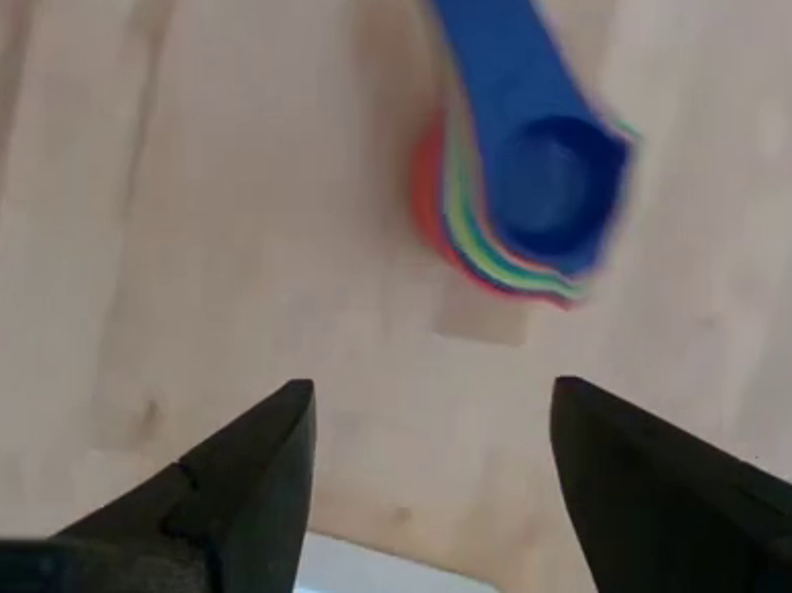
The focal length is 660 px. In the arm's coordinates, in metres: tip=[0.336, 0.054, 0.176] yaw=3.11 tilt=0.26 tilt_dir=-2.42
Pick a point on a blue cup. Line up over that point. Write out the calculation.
Blue cup: pixel (548, 178)
Where the gripper would land: (311, 256)
Error right in the picture ≈ 0.076 m
Error up in the picture ≈ 0.034 m
Picture right, in the arm's axes = (cos(yaw), sin(yaw)) = (cos(3.11), sin(3.11)) = (-1.000, 0.032)
Picture up, in the arm's axes = (-sin(yaw), cos(yaw)) = (-0.032, -1.000)
Move = error right × picture right + error up × picture up = 0.076 × (-1.000, 0.032) + 0.034 × (-0.032, -1.000) = (-0.077, -0.032) m
Goal = tip + move = (0.336, 0.054) + (-0.077, -0.032) = (0.259, 0.022) m
Length of the move = √((-0.077)² + (-0.032)²) = 0.083 m
Lined up before the move (within 0.02 m)? 0.083 ≥ 0.02, so no
